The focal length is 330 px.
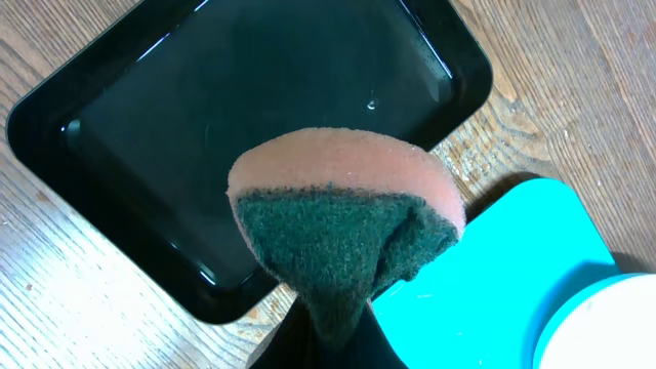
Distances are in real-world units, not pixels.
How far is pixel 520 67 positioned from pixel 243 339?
328 millimetres

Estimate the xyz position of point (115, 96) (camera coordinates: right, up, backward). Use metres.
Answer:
(-0.150, 0.062, -0.230)

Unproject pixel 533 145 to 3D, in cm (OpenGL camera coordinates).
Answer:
(18.2, 3.6, -29.5)

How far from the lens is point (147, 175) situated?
9.54 inches

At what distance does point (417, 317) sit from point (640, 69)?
0.997 ft

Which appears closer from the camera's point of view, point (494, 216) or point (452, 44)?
point (452, 44)

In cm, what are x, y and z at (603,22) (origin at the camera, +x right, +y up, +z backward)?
(24.0, 14.4, -28.9)

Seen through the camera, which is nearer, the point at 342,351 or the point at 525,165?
the point at 342,351

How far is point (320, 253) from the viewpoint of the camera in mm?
69

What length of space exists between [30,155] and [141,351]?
0.545 feet

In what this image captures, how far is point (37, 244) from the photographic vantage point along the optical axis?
9.38 inches

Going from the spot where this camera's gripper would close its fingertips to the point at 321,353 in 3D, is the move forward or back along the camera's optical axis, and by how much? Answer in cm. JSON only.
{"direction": "back", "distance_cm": 2.8}

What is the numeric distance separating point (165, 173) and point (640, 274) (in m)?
0.42

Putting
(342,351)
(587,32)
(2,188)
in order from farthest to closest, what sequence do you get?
1. (587,32)
2. (2,188)
3. (342,351)

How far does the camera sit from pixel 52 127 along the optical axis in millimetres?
217

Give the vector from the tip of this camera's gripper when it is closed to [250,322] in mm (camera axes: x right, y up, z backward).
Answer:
(-64, -79, -180)

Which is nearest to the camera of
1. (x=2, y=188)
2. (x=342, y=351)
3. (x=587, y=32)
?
(x=342, y=351)

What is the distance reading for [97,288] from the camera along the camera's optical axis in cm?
25.0

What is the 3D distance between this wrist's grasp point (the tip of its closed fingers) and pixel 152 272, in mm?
170

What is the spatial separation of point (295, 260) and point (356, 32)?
0.23 metres

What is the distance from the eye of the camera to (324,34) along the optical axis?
0.815 ft

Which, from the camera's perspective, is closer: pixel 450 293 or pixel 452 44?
pixel 452 44

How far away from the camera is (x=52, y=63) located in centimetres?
22.4

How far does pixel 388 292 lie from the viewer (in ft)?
0.94

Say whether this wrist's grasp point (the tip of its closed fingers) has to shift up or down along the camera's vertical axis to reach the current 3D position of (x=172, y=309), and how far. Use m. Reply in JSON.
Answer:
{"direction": "down", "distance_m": 0.064}

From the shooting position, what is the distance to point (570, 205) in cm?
30.1

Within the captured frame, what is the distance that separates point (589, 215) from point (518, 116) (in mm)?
127
